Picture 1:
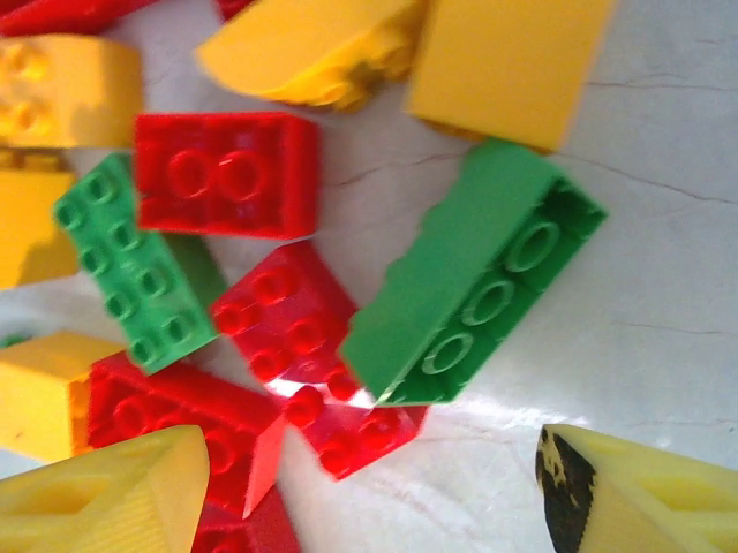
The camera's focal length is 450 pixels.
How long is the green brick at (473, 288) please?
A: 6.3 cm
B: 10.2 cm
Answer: A
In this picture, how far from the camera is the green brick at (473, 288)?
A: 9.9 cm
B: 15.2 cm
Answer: A
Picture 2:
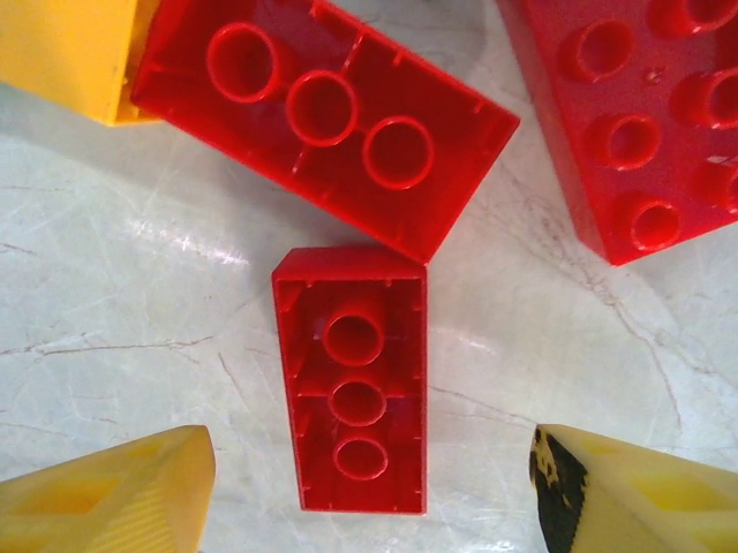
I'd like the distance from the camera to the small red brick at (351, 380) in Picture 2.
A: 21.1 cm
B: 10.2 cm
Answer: B
